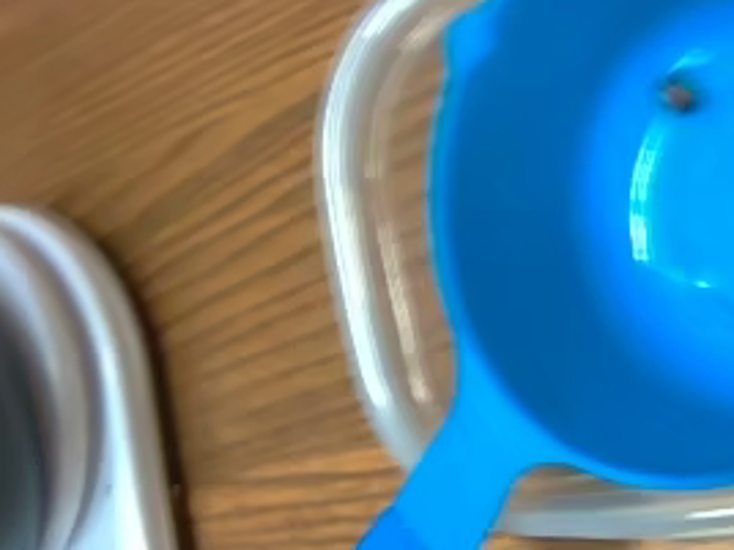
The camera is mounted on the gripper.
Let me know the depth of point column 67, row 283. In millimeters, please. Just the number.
329

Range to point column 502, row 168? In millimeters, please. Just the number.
159

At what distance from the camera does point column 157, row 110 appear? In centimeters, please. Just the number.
34.0

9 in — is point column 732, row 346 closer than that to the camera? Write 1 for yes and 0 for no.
1

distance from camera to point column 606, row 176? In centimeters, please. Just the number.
16.4

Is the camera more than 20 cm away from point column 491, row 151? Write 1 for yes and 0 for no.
0

